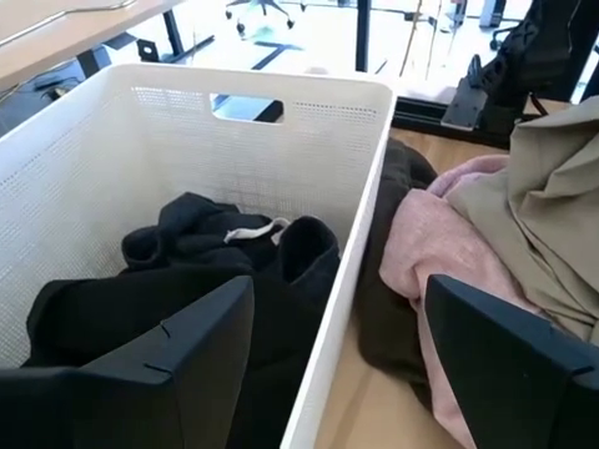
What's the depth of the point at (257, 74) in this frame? Close to 0.364 m.
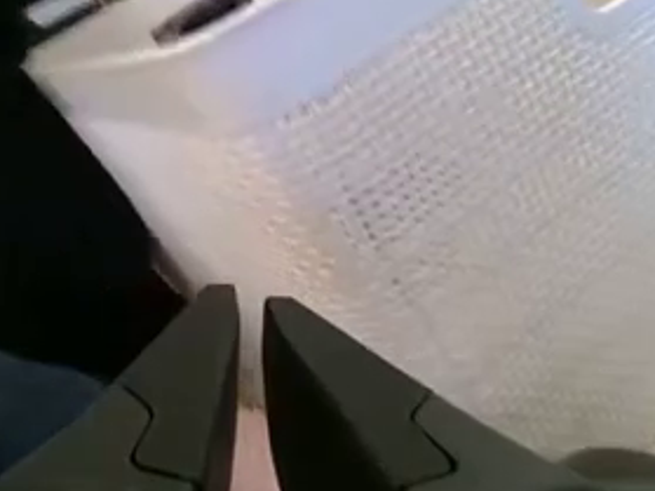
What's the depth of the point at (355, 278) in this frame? Close to 0.218 m.
